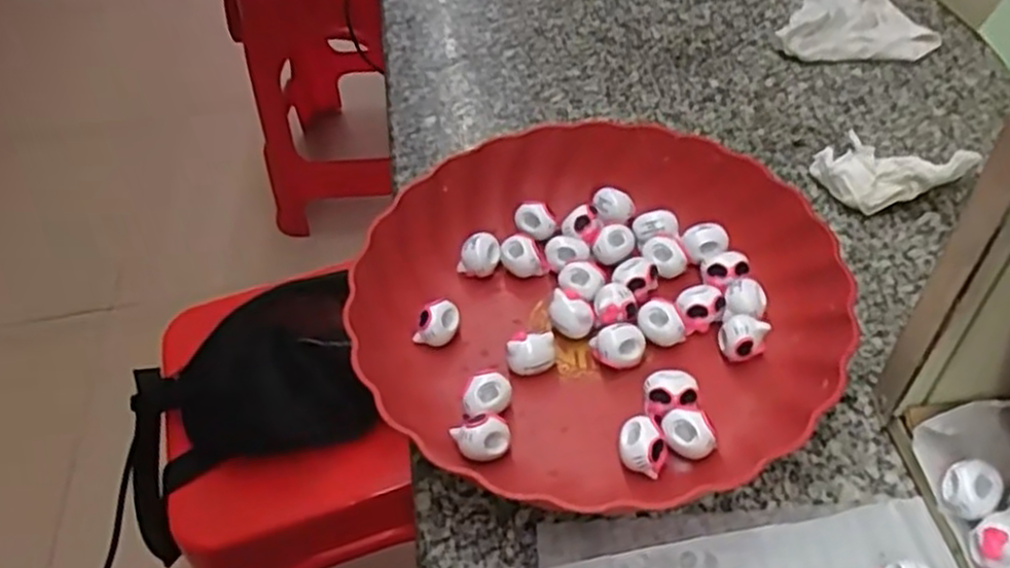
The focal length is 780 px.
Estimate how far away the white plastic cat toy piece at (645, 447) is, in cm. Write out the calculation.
Opposite edges: (646, 415), (646, 476)
Real size: about 2.9 cm
Size in pixels = 476 - 415 = 61 px
Depth = focal length * real size / size in pixels = 780 * 2.9 / 61 = 37.1 cm
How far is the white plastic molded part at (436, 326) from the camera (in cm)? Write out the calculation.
Opposite edges: (418, 323), (459, 323)
Real size: about 2.2 cm
Size in pixels = 459 - 418 = 41 px
Depth = focal length * real size / size in pixels = 780 * 2.2 / 41 = 41.9 cm
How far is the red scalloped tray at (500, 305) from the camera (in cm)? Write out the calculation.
Opposite edges: (343, 314), (856, 314)
Real size: about 27.0 cm
Size in pixels = 856 - 343 = 513 px
Depth = focal length * real size / size in pixels = 780 * 27.0 / 513 = 41.1 cm
